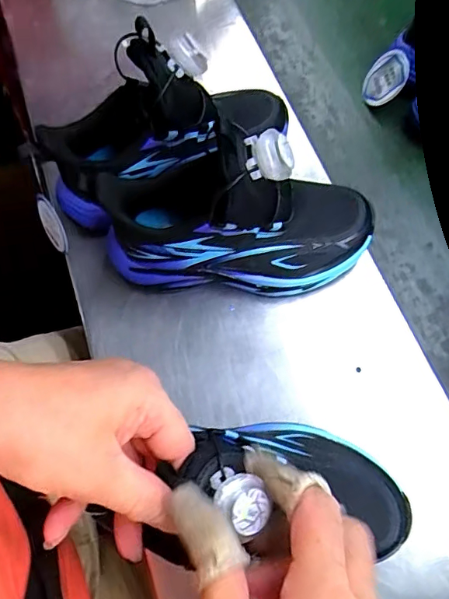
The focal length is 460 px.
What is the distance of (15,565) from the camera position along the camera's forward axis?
9.96 inches

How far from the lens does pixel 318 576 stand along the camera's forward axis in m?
0.17

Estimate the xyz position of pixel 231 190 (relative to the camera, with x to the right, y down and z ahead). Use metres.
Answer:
(0.004, -0.064, 0.269)

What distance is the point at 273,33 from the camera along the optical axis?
1.661 ft

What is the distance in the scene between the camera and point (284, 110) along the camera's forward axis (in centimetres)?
39.8

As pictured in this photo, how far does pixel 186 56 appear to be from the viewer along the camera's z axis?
12.10 inches

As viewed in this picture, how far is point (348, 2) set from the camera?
53.4 cm

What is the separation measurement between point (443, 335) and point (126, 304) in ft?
0.85

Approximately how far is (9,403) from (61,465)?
0.03 metres

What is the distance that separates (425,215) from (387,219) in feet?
0.12

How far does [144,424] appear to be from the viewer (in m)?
0.21

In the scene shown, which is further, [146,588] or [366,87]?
[366,87]

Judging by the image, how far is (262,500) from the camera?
0.725ft

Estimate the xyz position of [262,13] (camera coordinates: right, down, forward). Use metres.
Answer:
(0.043, -0.330, 0.534)

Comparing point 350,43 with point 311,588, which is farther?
point 350,43

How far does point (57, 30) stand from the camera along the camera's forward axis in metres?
0.52

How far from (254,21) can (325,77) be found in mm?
122

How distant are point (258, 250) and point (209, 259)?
36 millimetres

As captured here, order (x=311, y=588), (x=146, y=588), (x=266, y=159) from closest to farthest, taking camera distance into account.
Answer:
(x=311, y=588), (x=266, y=159), (x=146, y=588)

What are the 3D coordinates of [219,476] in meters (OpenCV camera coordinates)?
(-0.003, 0.088, 0.231)

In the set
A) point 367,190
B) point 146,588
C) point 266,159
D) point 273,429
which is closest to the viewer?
point 266,159

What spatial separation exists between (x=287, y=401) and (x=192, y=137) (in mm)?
209

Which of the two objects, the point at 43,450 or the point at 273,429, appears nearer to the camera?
the point at 43,450
